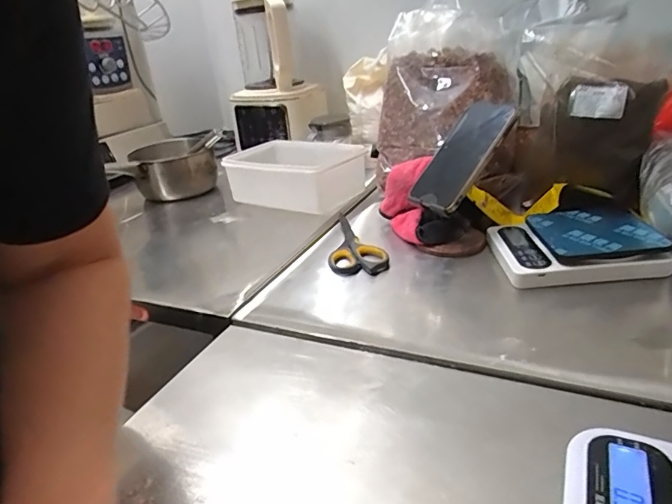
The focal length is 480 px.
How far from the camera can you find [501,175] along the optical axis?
28.19 inches

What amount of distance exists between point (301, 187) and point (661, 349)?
0.516m

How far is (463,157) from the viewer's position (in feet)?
1.969

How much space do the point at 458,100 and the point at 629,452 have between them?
0.539m

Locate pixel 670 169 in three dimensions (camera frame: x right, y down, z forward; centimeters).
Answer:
(38.4, -9.4, 53.7)

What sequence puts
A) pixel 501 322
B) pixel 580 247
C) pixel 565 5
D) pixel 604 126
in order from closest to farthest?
1. pixel 501 322
2. pixel 580 247
3. pixel 604 126
4. pixel 565 5

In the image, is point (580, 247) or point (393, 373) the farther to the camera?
point (580, 247)

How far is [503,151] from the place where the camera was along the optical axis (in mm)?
727

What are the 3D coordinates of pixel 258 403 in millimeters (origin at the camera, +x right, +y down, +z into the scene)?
(-65, 127, 404)

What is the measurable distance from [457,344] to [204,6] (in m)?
1.067

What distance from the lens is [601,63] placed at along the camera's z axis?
1.918 feet

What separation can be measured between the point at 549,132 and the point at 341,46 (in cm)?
60.5

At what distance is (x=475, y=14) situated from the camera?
0.777 meters

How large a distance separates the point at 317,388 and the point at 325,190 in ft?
1.290

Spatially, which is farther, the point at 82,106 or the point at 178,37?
the point at 178,37

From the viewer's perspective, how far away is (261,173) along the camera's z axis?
0.789 metres

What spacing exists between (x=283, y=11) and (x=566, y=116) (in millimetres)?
587

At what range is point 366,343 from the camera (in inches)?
17.94

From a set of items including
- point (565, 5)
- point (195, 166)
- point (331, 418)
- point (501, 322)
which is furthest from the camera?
point (195, 166)

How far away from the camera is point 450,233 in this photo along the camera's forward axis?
24.96 inches

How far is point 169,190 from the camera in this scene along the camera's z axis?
0.897 meters

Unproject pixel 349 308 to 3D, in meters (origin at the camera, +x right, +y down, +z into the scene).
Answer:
(0.015, 0.063, 0.530)

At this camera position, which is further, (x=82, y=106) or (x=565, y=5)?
(x=565, y=5)
